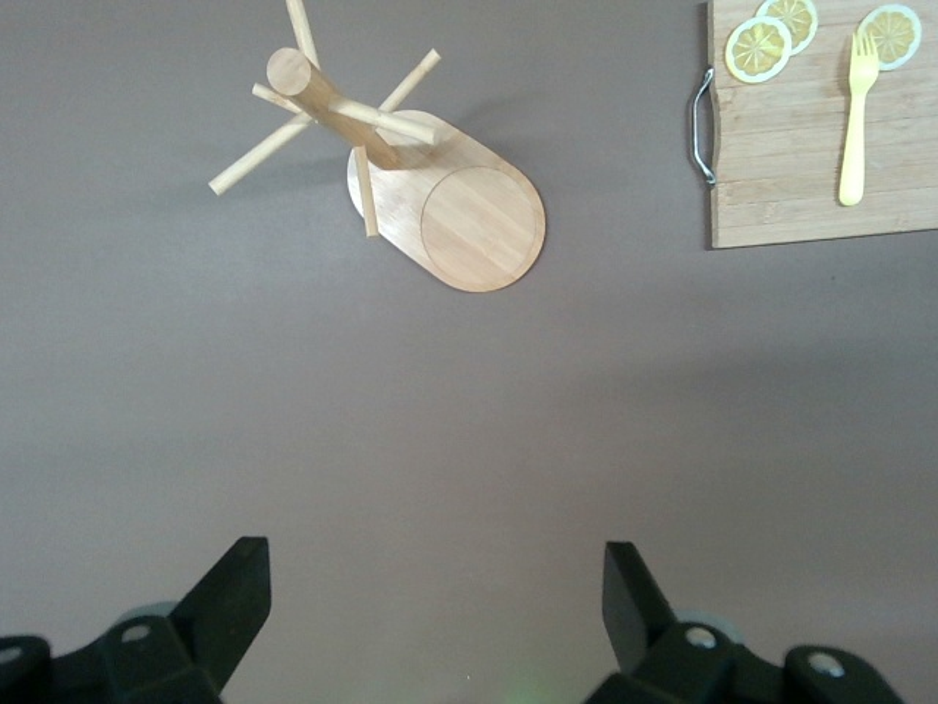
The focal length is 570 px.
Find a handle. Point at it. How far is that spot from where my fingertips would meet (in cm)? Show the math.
Where the fingertips would meet: pixel (437, 573), depth: about 16.4 cm
Handle: pixel (855, 147), depth: about 55.2 cm
Ahead = object depth - fingertip depth = 55.2 - 16.4 = 38.8 cm
Right of the fingertips: about 38.4 cm
Down from the fingertips: about -26.9 cm
Distance = sqrt(ahead^2 + right^2 + down^2) = sqrt(38.8^2 + 38.4^2 + (-26.9)^2) = 60.9 cm
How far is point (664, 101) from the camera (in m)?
0.57
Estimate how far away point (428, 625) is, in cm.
67.9
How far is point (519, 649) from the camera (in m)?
0.68
